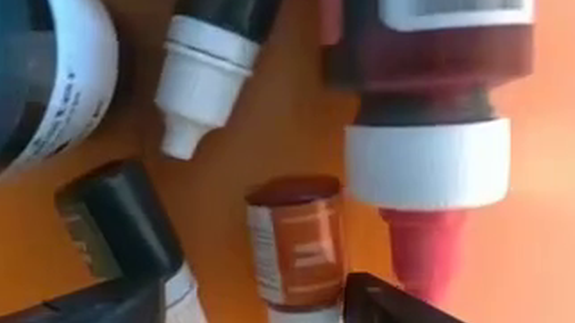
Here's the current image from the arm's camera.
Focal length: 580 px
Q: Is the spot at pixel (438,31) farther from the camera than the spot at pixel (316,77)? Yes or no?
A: no
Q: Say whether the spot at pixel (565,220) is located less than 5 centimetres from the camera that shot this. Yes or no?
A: no
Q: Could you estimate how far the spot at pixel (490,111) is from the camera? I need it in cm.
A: 9.7 centimetres from the camera.
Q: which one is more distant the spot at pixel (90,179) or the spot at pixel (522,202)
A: The spot at pixel (522,202) is more distant.
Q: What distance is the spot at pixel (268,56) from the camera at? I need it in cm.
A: The spot at pixel (268,56) sits about 12.0 centimetres away.
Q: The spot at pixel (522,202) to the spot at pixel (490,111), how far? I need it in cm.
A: Straight line: 4.3 centimetres.
